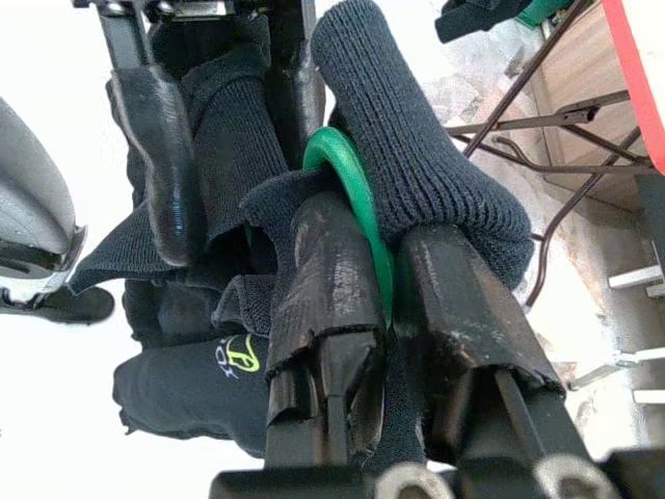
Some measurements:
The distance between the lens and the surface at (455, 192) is 7 centimetres.
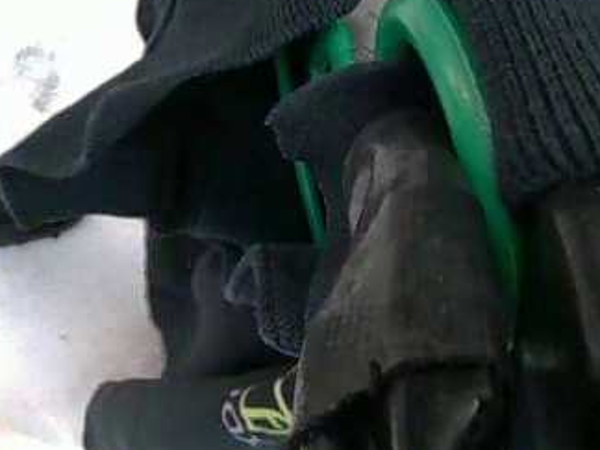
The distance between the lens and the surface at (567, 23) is 7 centimetres.
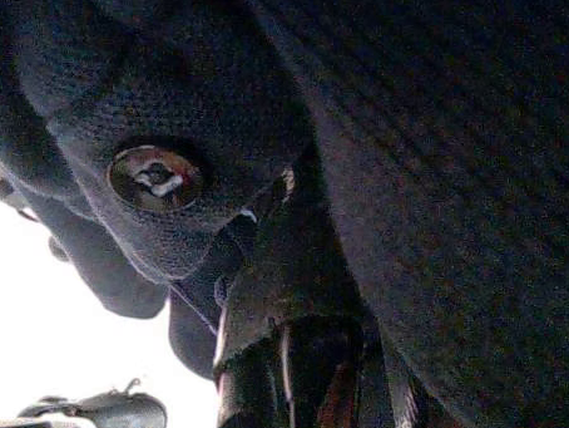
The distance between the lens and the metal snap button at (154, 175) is 6 centimetres.
